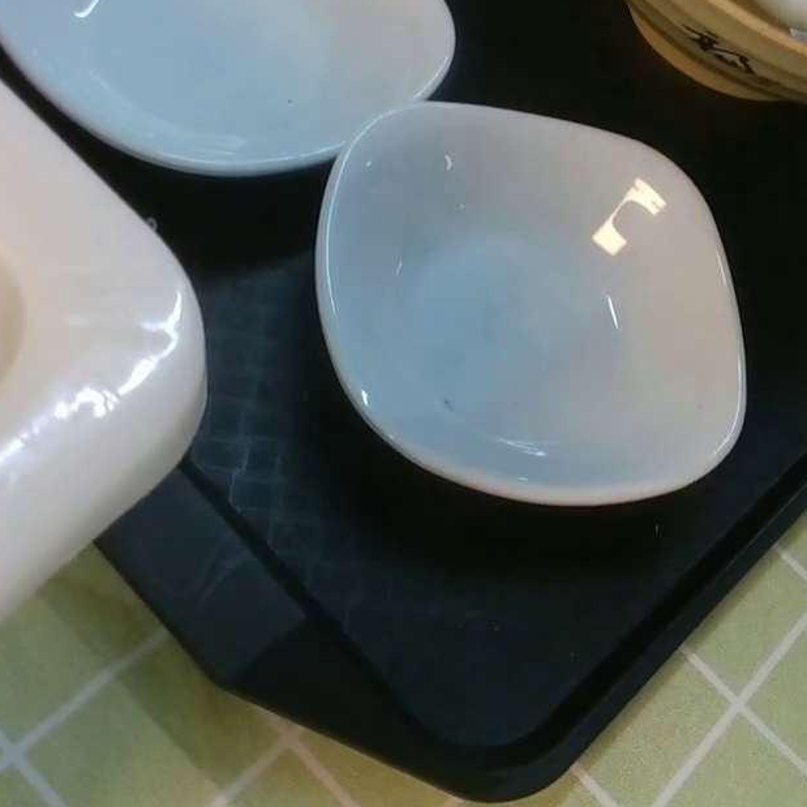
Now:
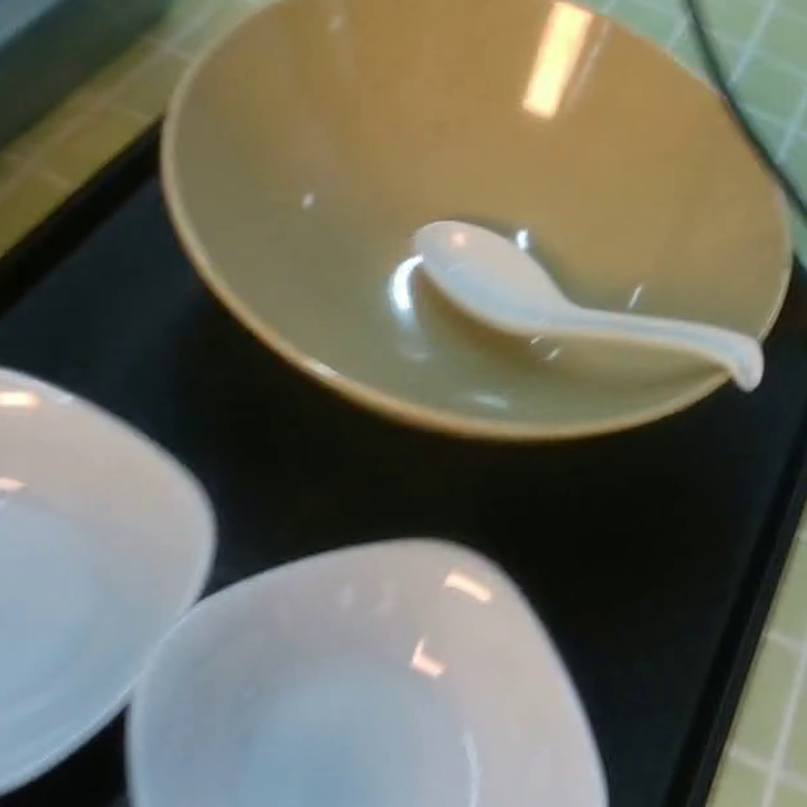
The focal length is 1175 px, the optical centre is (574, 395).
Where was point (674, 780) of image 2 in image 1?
[802, 465]
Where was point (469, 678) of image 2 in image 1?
[642, 286]
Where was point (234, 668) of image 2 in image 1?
[433, 175]
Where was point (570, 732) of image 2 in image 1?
[728, 357]
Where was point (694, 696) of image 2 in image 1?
out of view
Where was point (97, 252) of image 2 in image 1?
out of view
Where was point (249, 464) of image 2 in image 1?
[492, 41]
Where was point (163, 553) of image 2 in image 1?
[399, 57]
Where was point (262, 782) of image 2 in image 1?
[424, 289]
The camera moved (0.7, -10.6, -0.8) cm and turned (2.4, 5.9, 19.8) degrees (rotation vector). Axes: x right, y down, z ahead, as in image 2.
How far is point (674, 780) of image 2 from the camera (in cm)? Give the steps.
Same point in image 1: (802, 465)
Lens distortion: small
Without the rotation = (802, 465) rotated by (-2.4, -5.9, -19.8) degrees = (700, 452)
Parallax in y = 452 - 780 = -328 px
Pixels from centre = 452 - 395 = 57 px
Depth = (focal length * move down - pixels from centre * move ahead) / parallax = (1175 * (-10.6) - 57 * (-0.8)) / (-328) = (-12455 - (-45.6)) / (-328) = -12409.4 / (-328) = 37.8 cm
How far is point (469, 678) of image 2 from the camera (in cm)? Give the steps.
Same point in image 1: (642, 286)
Lens distortion: small
Without the rotation = (642, 286) rotated by (-2.4, -5.9, -19.8) degrees = (491, 339)
Parallax in y = 339 - 678 = -339 px
Pixels from centre = 339 - 395 = -56 px
Depth = (focal length * move down - pixels from centre * move ahead) / parallax = (1175 * (-10.6) - (-56) * (-0.8)) / (-339) = (-12455 - 44.8) / (-339) = -12499.8 / (-339) = 36.9 cm
